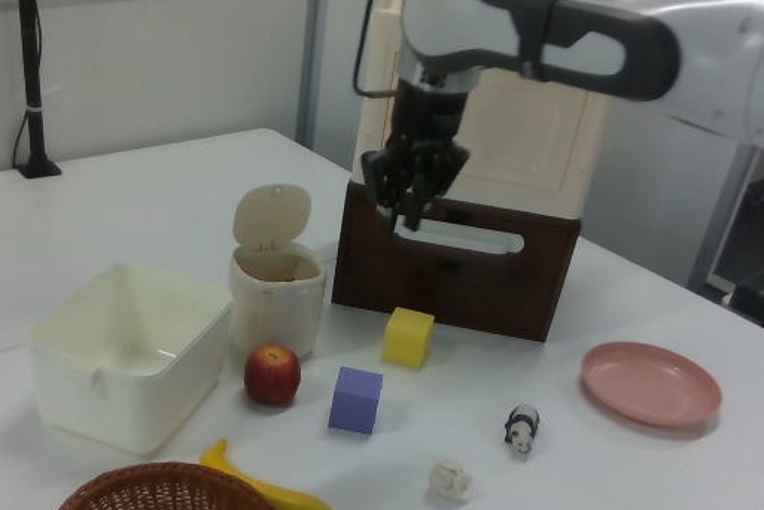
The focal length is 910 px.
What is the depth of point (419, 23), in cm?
77.0
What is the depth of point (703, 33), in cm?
63.8
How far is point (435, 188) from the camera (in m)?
1.04
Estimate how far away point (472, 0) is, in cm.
73.4
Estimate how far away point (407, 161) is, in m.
0.99
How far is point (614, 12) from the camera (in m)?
0.67
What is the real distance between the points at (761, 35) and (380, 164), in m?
0.41
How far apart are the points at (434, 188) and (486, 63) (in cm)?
28.8
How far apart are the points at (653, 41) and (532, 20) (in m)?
0.10
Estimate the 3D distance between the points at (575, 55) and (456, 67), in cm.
11.6
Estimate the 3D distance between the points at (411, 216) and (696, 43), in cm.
44.6
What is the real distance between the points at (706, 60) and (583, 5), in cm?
10.2
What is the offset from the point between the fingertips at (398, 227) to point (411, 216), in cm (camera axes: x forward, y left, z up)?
-0.1, -1.6, 1.2
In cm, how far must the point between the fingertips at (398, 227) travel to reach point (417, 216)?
2.6
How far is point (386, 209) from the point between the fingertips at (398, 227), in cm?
4.2
